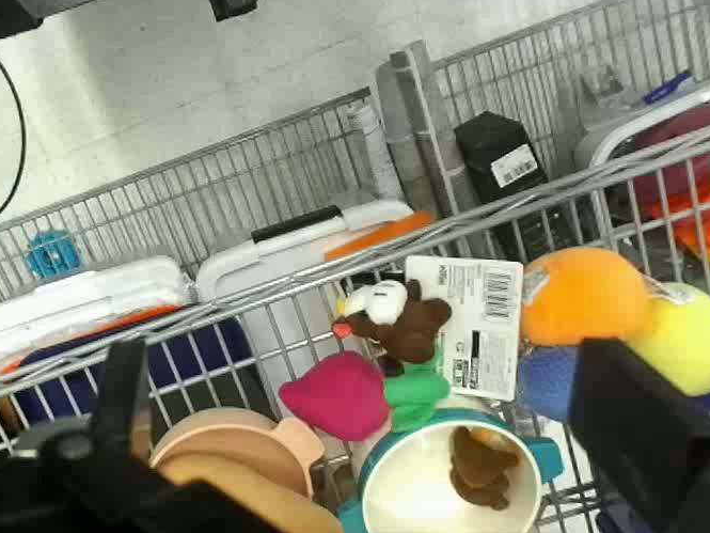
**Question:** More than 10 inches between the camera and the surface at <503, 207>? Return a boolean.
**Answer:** true

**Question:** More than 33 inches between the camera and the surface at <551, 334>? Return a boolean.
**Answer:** false

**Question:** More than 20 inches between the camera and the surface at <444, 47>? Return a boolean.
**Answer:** true

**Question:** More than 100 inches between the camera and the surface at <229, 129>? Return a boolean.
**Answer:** false

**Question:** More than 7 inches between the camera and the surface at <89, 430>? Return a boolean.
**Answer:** false

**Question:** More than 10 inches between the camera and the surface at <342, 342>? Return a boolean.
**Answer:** true

